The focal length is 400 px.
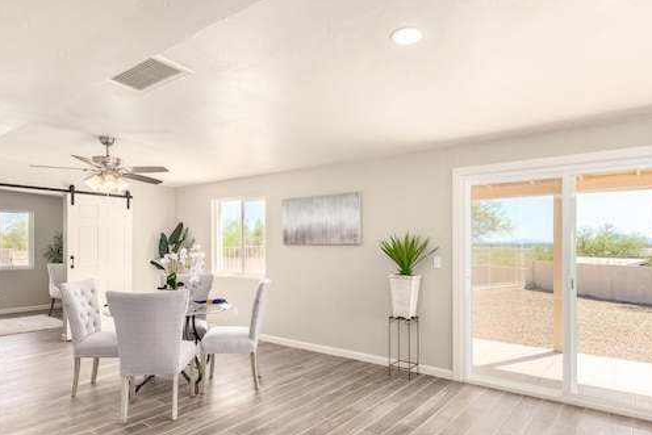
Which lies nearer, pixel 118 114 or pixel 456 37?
pixel 456 37

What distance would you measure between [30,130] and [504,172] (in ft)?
14.4

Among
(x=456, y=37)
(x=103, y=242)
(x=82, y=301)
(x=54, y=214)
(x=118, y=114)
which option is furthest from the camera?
(x=54, y=214)

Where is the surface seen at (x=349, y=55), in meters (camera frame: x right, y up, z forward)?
(0.12, 0.86, 2.19)

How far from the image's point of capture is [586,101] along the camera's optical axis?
9.61ft

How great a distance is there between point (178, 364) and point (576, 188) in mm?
3718

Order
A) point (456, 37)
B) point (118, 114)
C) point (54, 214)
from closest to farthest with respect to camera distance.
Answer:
point (456, 37) → point (118, 114) → point (54, 214)

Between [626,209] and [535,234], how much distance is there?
72cm

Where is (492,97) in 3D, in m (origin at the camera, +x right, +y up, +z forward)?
(1.13, 0.82, 2.85)

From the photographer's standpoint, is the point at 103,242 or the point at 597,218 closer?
the point at 597,218

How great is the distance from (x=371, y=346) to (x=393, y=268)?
96cm

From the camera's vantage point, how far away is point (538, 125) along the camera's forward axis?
3.50 m

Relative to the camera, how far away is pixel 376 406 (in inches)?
133

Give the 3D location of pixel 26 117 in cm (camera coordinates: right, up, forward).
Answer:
(-191, 64, 253)

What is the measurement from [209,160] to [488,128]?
3.09 m

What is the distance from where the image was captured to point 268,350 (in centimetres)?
515

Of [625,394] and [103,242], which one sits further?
[103,242]

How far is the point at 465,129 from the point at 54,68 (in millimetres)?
3046

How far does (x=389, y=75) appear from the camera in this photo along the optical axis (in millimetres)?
2463

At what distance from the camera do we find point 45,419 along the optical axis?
9.67 ft

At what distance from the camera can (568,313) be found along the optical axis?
11.9ft

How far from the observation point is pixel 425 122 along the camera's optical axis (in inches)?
134

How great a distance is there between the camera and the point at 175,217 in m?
6.99
